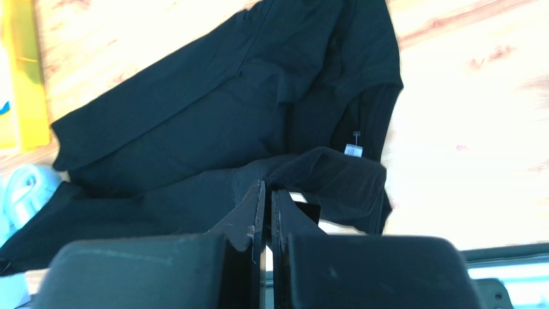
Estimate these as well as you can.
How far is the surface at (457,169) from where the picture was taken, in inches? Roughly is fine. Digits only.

12

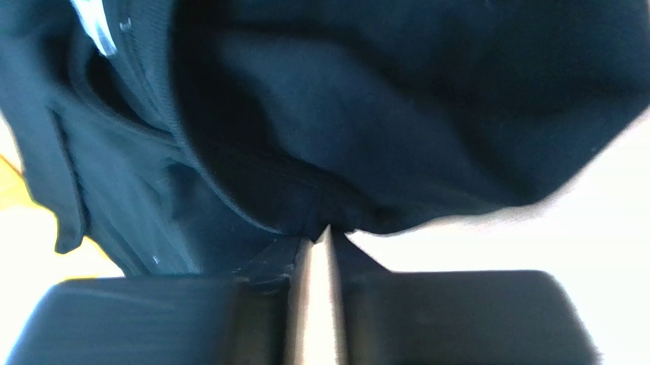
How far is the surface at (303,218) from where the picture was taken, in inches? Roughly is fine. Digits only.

5

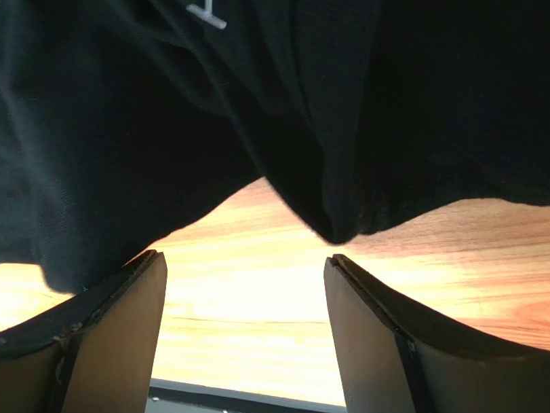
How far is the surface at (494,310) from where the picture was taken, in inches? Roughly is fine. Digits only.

6

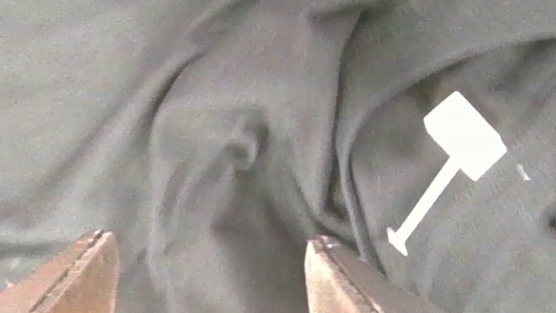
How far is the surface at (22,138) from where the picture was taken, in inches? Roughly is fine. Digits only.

11

